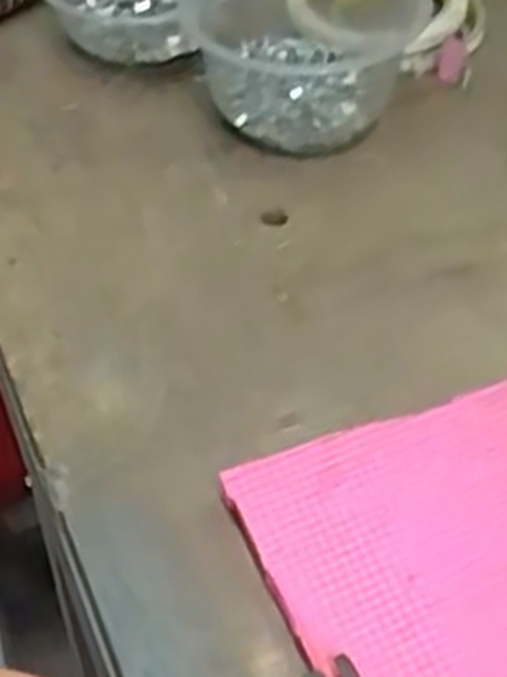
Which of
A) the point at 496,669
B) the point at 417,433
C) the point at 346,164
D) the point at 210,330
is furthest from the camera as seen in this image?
the point at 346,164

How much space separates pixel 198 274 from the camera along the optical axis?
0.484 metres

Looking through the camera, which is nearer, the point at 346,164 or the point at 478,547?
the point at 478,547

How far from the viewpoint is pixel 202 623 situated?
37.6 cm

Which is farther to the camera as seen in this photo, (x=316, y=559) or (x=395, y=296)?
(x=395, y=296)

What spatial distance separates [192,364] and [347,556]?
11.1 centimetres

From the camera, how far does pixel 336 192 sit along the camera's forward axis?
525 mm

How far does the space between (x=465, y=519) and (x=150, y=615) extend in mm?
117

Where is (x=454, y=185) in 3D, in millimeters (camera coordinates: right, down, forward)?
(95, -72, 529)

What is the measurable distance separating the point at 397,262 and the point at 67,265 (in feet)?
0.478

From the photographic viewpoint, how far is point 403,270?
48.9 centimetres

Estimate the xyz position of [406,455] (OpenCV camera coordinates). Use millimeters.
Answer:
(57, 43, 411)

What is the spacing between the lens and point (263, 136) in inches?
21.37

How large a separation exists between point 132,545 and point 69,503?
0.032 metres

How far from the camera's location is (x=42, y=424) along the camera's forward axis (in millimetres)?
434

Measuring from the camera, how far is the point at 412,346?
1.498ft

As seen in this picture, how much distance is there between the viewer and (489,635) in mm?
362

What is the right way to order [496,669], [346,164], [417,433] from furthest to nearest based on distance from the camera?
[346,164] → [417,433] → [496,669]

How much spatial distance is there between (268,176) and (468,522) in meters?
0.215

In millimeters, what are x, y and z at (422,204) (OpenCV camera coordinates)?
(78, -62, 518)

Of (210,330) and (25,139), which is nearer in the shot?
(210,330)

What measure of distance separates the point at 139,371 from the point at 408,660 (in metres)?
0.161

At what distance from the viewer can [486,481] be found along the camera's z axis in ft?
1.328
